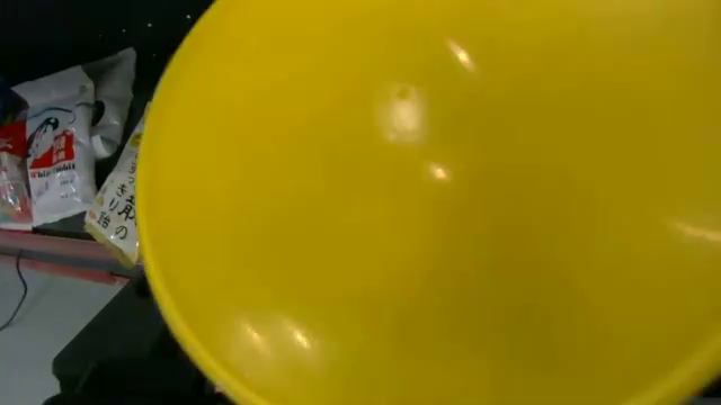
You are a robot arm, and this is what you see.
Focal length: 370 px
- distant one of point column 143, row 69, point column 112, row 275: Point column 112, row 275.
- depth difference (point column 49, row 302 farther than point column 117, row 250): 77.2 cm.
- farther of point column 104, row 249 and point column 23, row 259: Point column 23, row 259.
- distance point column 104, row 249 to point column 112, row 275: 66.4 cm.
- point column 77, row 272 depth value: 110.4 cm.
